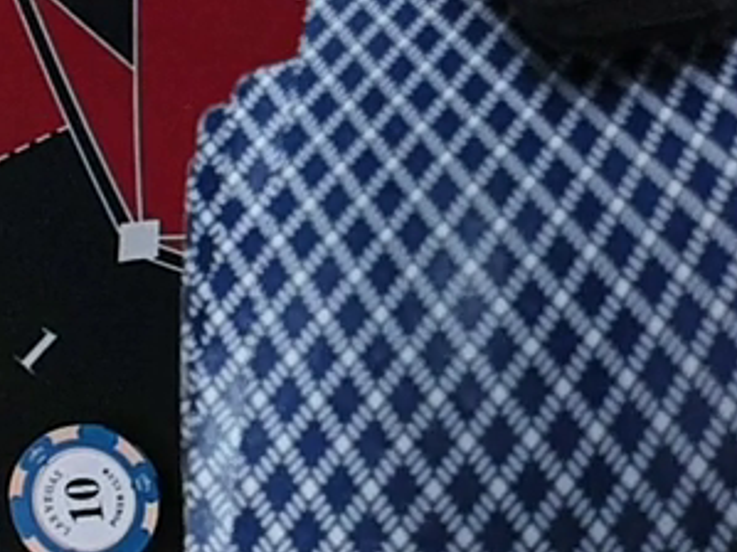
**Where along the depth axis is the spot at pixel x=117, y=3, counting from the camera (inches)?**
It's about 10.7 inches away.

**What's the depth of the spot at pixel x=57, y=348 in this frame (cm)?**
It's roughly 23.1 centimetres from the lens.

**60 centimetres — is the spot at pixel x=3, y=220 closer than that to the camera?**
Yes

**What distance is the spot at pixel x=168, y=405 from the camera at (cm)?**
Roughly 23.6 centimetres from the viewpoint.

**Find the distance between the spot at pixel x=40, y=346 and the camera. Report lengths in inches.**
It's 9.1 inches away.

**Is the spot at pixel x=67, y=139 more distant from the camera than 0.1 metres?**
Yes

